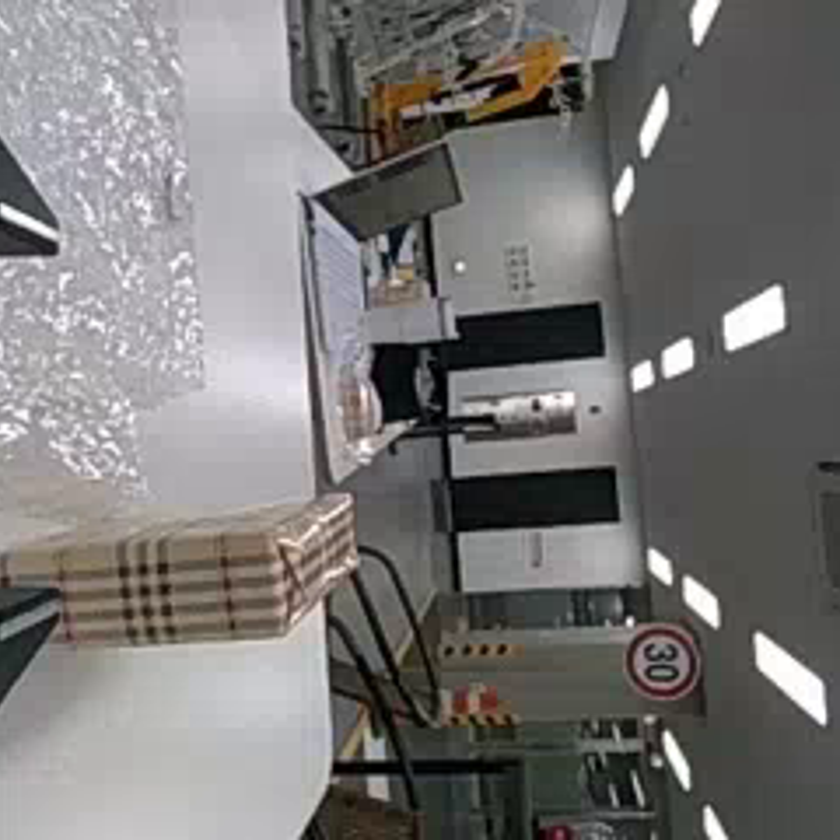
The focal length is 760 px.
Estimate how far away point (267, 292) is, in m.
0.603
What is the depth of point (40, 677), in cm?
27.2
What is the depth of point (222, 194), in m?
0.527
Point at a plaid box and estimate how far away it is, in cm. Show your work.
Position in the image: (215, 579)
Endpoints: (147, 527), (162, 641)
Size in the image = √((162 − 147)² + (641 − 527)²) = 115 px
Real size ≈ 3.3 cm
Depth = focal length × real size ÷ size in the image = 760 × 3.3 ÷ 115 = 21.8 cm
